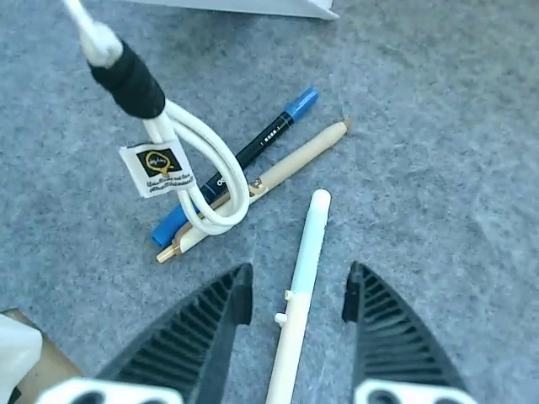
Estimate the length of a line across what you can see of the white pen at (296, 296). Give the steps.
Actual size ~ 1.4 cm
Edge pixels: (285, 294), (310, 299)
Apparent size = sqrt((310 - 285)**2 + (299 - 294)**2) = 25 px
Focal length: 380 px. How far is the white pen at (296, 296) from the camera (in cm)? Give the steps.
Distance from the camera = focal length * actual size / apparent size = 380 * 1.4 / 25 = 21.3 cm
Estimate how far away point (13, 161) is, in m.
0.271
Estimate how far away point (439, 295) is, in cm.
19.7
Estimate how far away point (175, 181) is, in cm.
17.4
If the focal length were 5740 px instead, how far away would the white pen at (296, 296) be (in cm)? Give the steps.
Distance from the camera = focal length * actual size / apparent size = 5740 * 1.4 / 25 = 321.4 cm
